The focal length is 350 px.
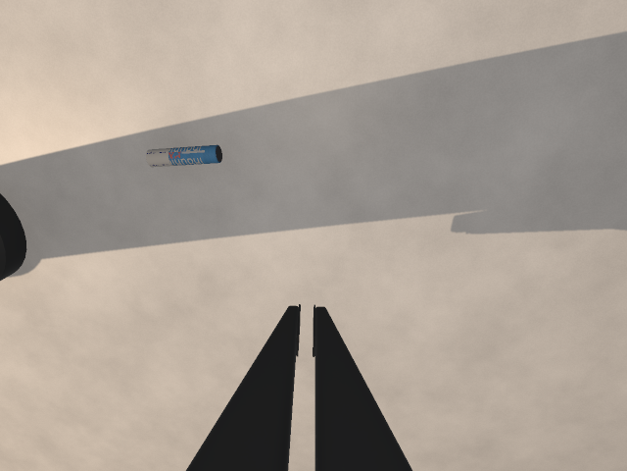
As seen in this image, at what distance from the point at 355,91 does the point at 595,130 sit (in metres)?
0.129

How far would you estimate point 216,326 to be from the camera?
26.9cm

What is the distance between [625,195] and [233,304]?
0.832ft

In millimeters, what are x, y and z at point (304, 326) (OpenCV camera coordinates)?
(-7, 67, 260)

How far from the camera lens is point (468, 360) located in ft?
0.841

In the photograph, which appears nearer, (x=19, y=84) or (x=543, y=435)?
(x=19, y=84)

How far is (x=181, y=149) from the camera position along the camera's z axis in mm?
207

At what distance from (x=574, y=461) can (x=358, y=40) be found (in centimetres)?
35.7

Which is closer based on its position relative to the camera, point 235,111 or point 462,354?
point 235,111

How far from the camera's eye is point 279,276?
0.803 ft

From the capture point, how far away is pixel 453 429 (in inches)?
11.25

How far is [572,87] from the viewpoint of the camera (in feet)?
0.591

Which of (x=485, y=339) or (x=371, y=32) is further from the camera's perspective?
(x=485, y=339)

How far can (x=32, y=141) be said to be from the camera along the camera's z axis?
22.4 cm

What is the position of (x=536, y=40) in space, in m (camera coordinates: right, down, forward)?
(0.110, -0.096, 0.174)

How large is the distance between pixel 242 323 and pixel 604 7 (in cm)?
27.6

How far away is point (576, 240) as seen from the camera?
212 millimetres

